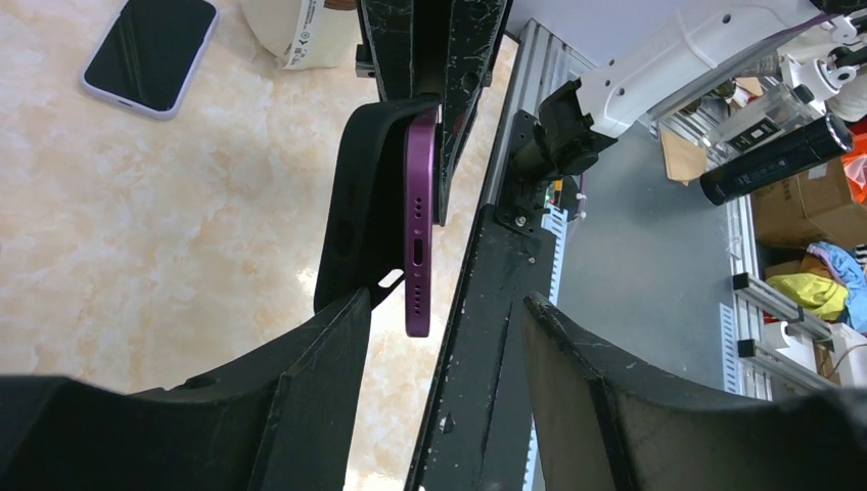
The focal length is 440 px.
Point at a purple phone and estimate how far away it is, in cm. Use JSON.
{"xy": [419, 132], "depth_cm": 12.8}
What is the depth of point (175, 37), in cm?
43.3
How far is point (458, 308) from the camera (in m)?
0.503
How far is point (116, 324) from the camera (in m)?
0.343
